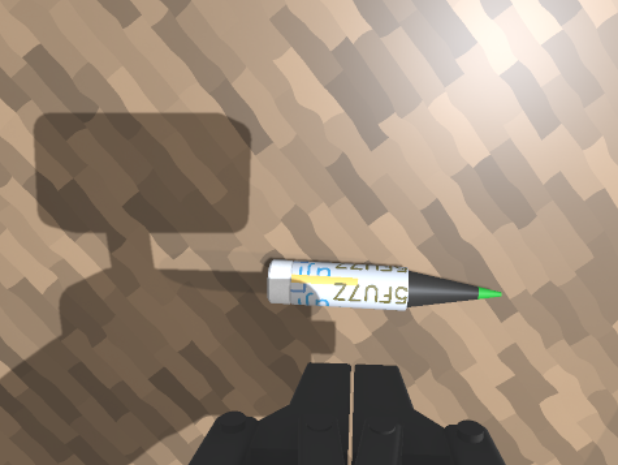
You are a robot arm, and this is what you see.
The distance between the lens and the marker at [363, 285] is 220 mm.
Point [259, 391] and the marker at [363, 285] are 78 mm apart.
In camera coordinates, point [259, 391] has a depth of 255 mm.
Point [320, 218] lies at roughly 233 mm from the camera.
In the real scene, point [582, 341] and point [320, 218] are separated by 131 mm, point to point.
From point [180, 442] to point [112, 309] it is 73 mm.
